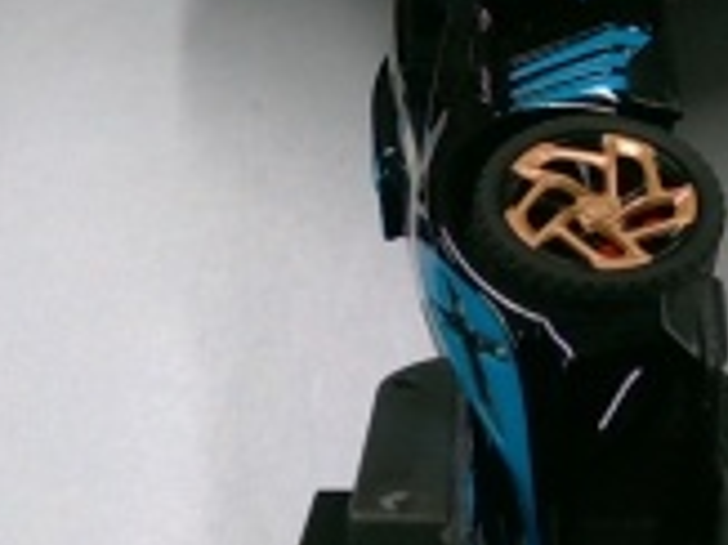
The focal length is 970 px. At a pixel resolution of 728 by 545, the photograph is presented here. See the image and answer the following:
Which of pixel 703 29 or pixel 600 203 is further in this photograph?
pixel 703 29

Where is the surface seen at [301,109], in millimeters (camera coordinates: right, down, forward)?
(-11, -31, 194)

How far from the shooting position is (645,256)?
6.4 cm

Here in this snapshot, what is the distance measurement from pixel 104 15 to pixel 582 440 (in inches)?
7.14

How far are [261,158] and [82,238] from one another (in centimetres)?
3.5

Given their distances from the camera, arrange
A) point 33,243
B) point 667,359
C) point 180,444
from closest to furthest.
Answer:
point 667,359
point 180,444
point 33,243

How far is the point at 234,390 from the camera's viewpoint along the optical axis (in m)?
0.153

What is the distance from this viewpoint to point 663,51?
0.080m

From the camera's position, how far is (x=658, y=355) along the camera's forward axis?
0.066 m

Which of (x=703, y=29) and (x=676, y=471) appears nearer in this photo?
(x=676, y=471)

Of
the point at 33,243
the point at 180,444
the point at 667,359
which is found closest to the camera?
the point at 667,359

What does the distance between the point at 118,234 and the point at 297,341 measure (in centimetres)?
4.3

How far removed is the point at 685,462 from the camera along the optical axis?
7.1 centimetres

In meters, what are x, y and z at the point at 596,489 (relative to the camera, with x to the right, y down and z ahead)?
(0.018, 0.017, 0.072)

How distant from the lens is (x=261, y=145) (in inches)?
7.43

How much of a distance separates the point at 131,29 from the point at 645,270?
6.94 inches

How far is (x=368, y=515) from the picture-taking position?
0.069m

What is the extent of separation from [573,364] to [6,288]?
131 millimetres

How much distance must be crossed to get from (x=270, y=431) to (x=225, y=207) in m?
0.049

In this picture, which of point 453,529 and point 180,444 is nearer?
point 453,529

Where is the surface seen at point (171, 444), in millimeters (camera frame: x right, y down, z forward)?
(-29, 26, 148)

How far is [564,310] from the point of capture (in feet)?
0.209

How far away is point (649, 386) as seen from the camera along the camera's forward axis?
6.8cm
